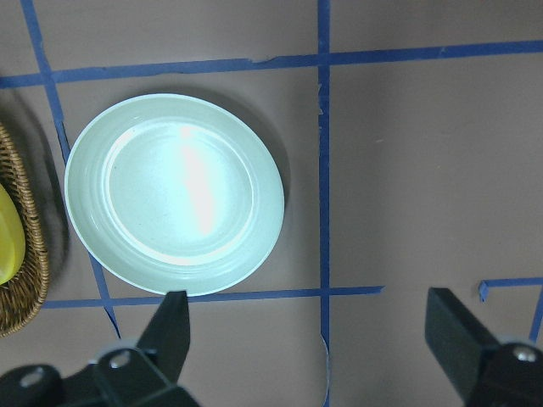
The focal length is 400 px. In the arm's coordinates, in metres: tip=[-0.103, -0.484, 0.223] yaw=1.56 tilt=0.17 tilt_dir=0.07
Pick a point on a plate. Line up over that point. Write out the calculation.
Plate: at (174, 188)
Going straight down, the gripper lands at: (292, 155)
Gap right in the image: about -0.112 m
Gap up in the image: about -0.029 m
Image right, in the arm's axes = (cos(yaw), sin(yaw)) = (cos(1.56), sin(1.56)) = (0.011, 1.000)
Image up, in the arm's axes = (-sin(yaw), cos(yaw)) = (-1.000, 0.011)
Move = gap right * image right + gap up * image up = -0.112 * (0.011, 1.000) + (-0.029) * (-1.000, 0.011) = (0.028, -0.112) m
New position = tip + move = (-0.103, -0.484) + (0.028, -0.112) = (-0.075, -0.596) m
Length of the move = sqrt(0.028^2 + (-0.112)^2) = 0.115 m
Lined up already (within 0.02 m)? 0.115 >= 0.02, so no
